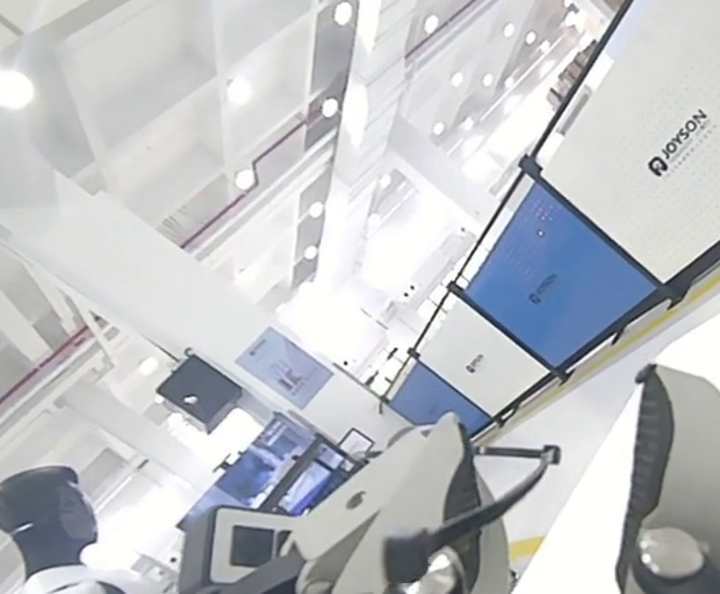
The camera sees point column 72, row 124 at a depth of 682.9 cm.
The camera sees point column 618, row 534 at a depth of 42.1 cm.
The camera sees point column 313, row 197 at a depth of 843.5 cm.
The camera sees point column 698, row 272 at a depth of 272.7 cm.
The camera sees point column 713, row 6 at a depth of 209.6 cm.
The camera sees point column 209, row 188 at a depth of 822.5 cm.
